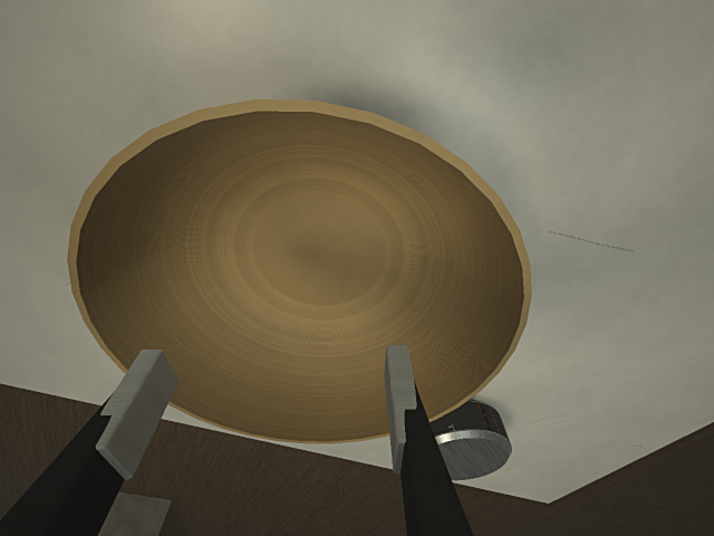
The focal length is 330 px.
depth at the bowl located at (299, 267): 0.20 metres.
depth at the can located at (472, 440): 0.27 metres.
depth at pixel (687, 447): 1.71 metres.
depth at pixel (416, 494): 0.07 metres.
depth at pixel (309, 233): 0.19 metres.
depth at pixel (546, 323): 0.24 metres.
